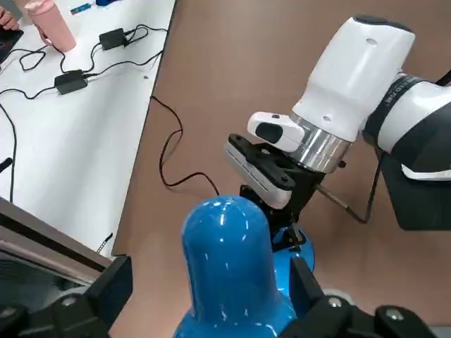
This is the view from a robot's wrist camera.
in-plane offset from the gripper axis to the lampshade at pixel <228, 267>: 1 cm to the right, 0 cm down
